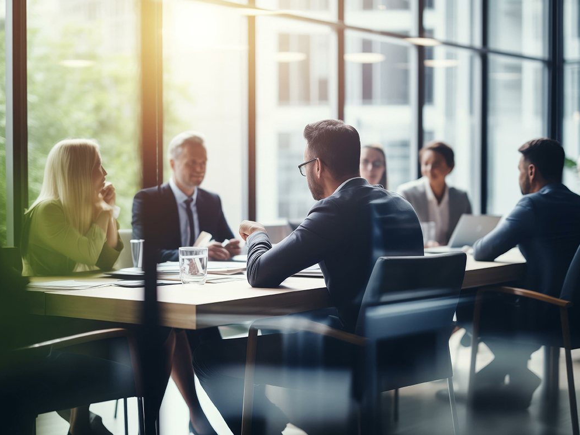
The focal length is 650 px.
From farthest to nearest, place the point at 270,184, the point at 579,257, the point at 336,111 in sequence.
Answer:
the point at 270,184
the point at 336,111
the point at 579,257

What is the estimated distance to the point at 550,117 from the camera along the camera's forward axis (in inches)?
283

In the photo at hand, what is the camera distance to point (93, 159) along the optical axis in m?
2.67

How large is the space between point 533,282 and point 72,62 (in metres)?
15.8

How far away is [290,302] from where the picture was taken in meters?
2.10

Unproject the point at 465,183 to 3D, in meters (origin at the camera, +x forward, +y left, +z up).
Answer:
(6.69, -1.78, 0.35)

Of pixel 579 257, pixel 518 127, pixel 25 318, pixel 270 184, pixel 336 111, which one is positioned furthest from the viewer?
pixel 270 184

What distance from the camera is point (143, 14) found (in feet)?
7.83

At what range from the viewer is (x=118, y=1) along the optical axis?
2528 mm

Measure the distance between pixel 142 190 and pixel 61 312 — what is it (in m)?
0.50

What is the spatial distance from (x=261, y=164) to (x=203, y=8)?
1246 mm

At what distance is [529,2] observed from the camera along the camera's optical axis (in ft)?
23.0

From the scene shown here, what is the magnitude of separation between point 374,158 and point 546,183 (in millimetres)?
1497

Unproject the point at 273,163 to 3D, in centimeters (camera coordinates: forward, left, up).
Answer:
(953, 24, 80)

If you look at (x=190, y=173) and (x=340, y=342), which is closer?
(x=340, y=342)

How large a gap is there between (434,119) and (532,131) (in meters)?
1.33

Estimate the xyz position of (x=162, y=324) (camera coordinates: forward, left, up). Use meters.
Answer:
(1.87, 0.37, -0.31)

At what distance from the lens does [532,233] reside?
9.81 feet

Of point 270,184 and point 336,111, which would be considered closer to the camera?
point 336,111

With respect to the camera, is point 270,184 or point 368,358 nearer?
point 368,358

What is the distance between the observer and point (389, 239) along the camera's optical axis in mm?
2161

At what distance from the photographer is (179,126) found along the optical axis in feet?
58.3

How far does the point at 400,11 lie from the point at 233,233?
299 centimetres
